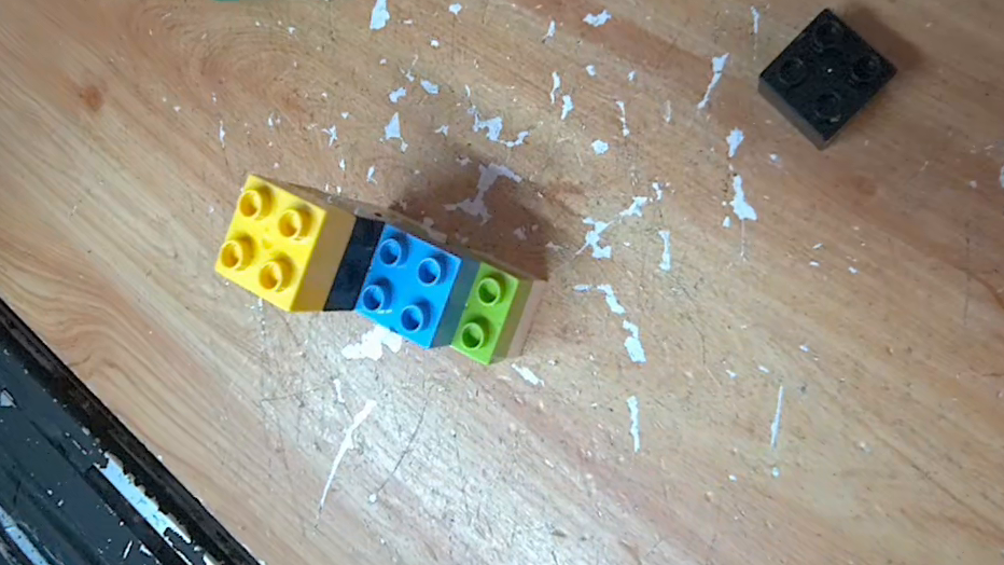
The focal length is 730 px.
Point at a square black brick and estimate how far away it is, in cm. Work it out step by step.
Pixel: (827, 72)
Endpoints: (790, 44), (859, 110)
Size in pixels = √((859 - 790)² + (110 - 44)²) = 95 px
Real size ≈ 3.1 cm
Depth = focal length · real size / size in pixels = 730 · 3.1 / 95 = 23.8 cm
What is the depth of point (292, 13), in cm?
35.1
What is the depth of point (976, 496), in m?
0.239
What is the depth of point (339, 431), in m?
0.320
